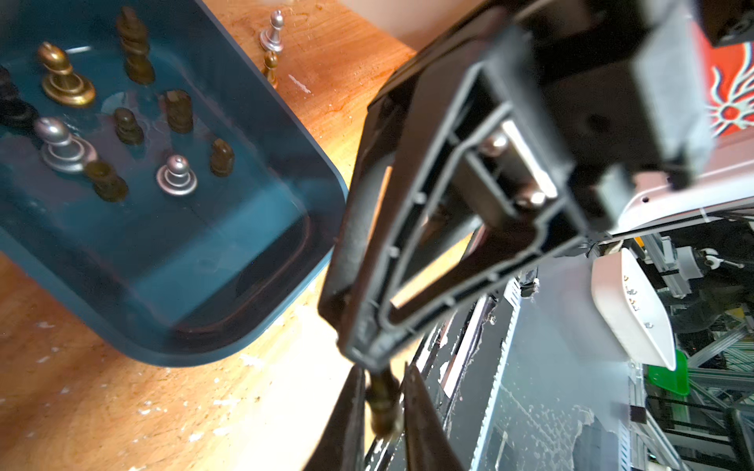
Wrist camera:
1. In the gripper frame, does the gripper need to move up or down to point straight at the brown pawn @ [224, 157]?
Up
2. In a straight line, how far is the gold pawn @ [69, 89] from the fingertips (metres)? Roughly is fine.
Approximately 0.27 metres
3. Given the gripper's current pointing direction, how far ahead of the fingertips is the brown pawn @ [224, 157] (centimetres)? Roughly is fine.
Approximately 15 centimetres
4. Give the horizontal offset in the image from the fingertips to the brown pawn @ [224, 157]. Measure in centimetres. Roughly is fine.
12 centimetres left
